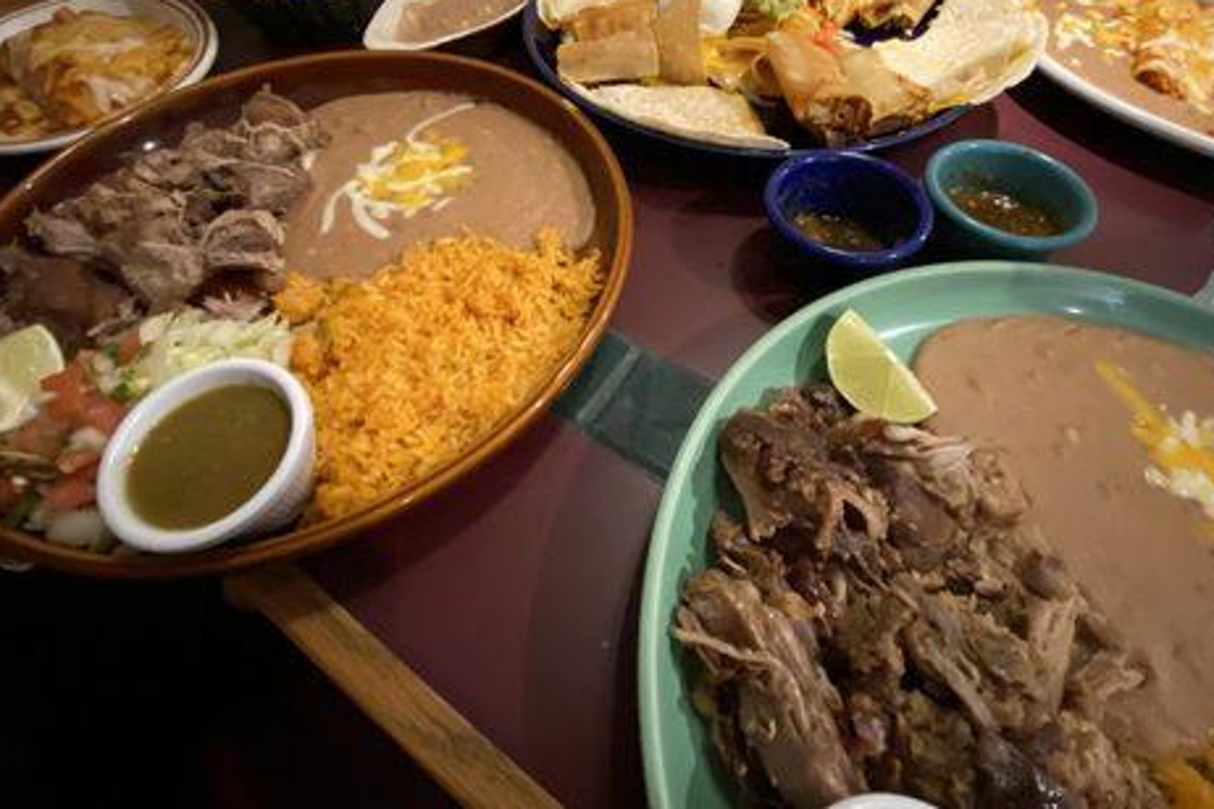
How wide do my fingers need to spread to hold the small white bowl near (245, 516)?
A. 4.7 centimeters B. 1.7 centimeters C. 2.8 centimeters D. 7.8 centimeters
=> D
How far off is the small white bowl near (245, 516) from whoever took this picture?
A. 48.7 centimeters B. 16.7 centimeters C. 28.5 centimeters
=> C
